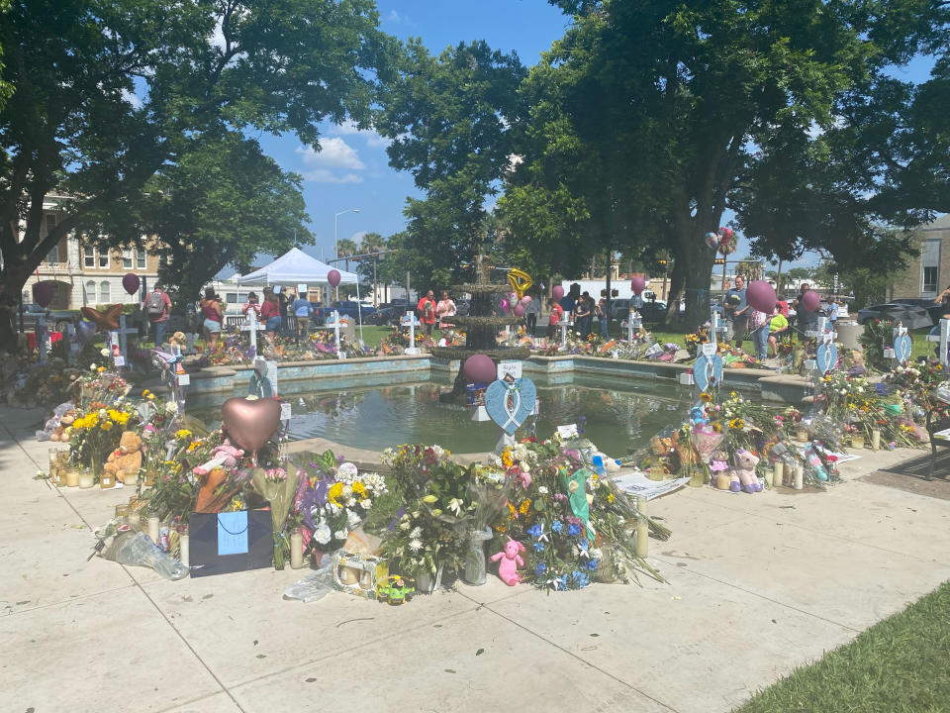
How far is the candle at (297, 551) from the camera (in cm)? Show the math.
Edge pixels: (296, 528), (297, 569)
Real size ≈ 29.7 cm
Size in the image = sqrt((297 - 296)^2 + (569 - 528)^2) = 41 px
Focal length ≈ 730 px
Depth = focal length * real size / size in the image = 730 * 29.7 / 41 = 528.8 cm
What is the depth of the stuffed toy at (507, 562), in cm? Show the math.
Edge pixels: (510, 537), (509, 586)
Real size ≈ 34.2 cm
Size in the image = sqrt((510 - 509)^2 + (586 - 537)^2) = 49 px
Depth = focal length * real size / size in the image = 730 * 34.2 / 49 = 509.5 cm
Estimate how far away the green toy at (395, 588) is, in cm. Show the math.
Edge pixels: (376, 590), (414, 590)
Real size ≈ 25.2 cm
Size in the image = 414 - 376 = 38 px
Depth = focal length * real size / size in the image = 730 * 25.2 / 38 = 484.1 cm
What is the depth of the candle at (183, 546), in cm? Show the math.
Edge pixels: (183, 524), (185, 567)
Real size ≈ 30.6 cm
Size in the image = sqrt((185 - 183)^2 + (567 - 524)^2) = 43 px
Depth = focal length * real size / size in the image = 730 * 30.6 / 43 = 519.5 cm
